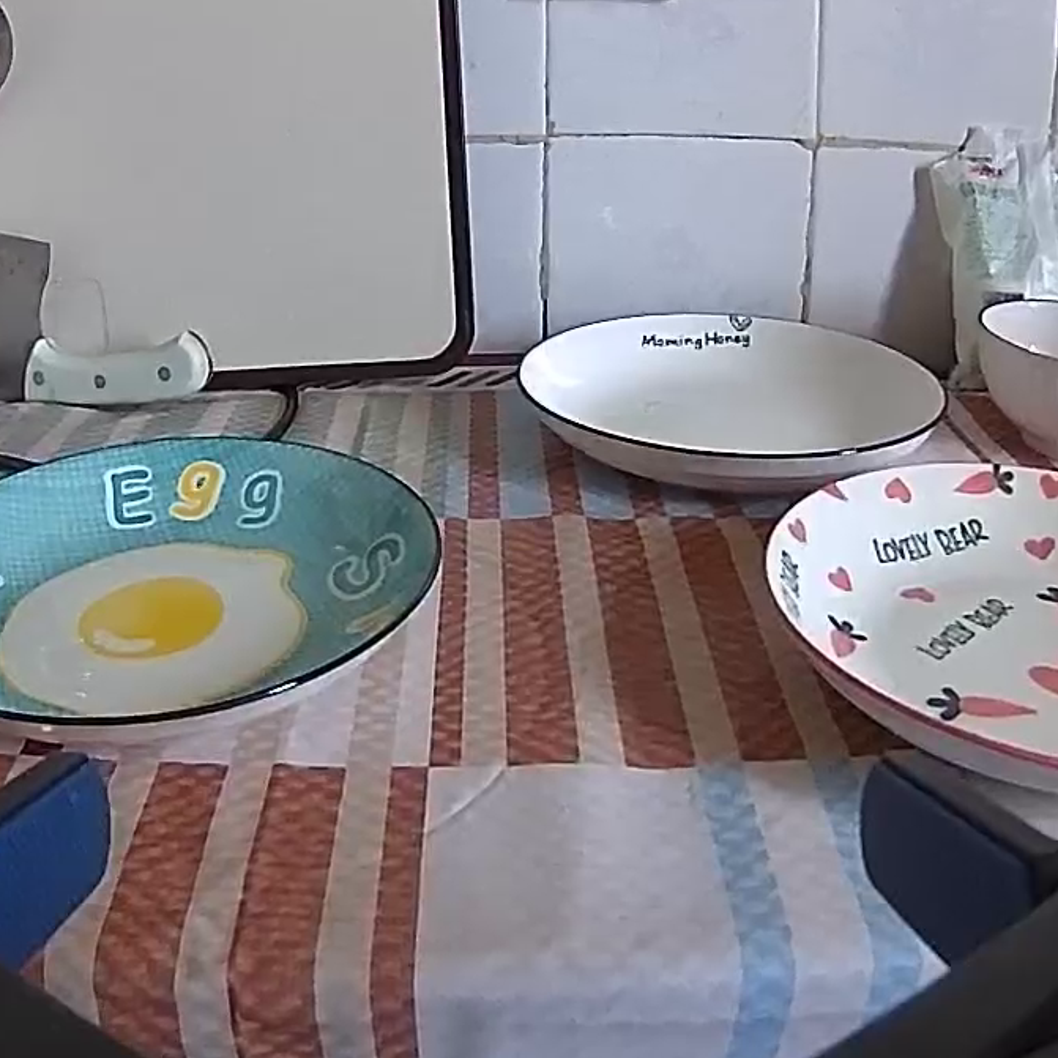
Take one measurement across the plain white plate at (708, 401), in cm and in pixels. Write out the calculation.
Actual size ≈ 19.1 cm
Opposite edges: (530, 402), (945, 402)
Size in the image = 945 - 530 = 415 px
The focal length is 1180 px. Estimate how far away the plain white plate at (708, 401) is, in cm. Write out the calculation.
Distance = focal length · actual size / size in the image = 1180 · 19.1 / 415 = 54.3 cm
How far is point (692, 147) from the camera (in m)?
0.615
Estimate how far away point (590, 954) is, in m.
0.263
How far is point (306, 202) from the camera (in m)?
0.585
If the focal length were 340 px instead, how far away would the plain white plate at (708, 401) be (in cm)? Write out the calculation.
Distance = focal length · actual size / size in the image = 340 · 19.1 / 415 = 15.6 cm
